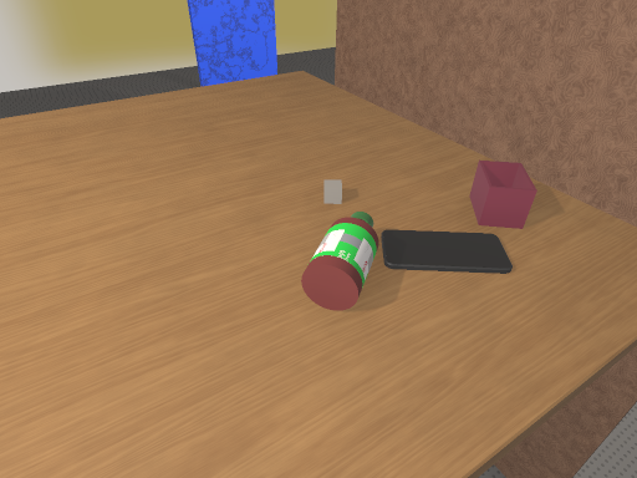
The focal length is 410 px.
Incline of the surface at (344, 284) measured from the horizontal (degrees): 90
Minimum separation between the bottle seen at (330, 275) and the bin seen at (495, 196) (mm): 156
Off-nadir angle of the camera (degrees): 53
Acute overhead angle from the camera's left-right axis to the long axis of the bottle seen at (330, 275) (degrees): 70
